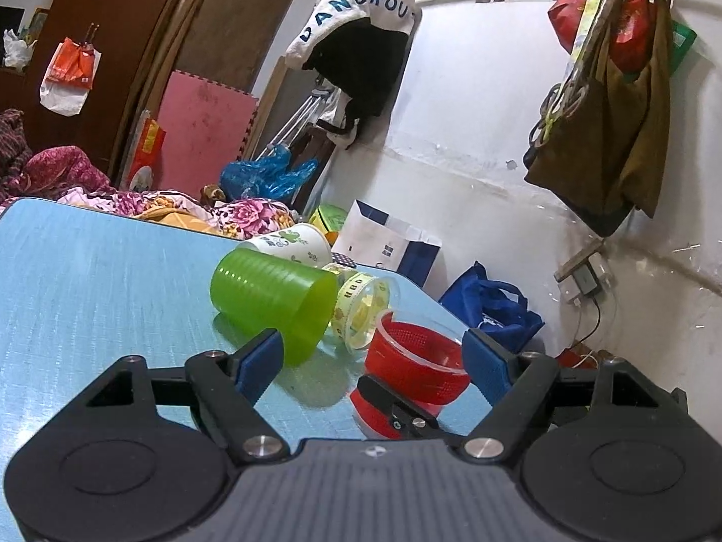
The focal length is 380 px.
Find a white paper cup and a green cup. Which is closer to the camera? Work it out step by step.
White paper cup: at (291, 244), depth ≈ 34.5 cm
Green cup: at (276, 300), depth ≈ 24.4 cm
Comparison: 24.4 < 34.5
Answer: green cup
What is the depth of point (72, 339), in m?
0.171
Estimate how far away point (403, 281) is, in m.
0.611
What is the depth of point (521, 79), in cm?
99.5
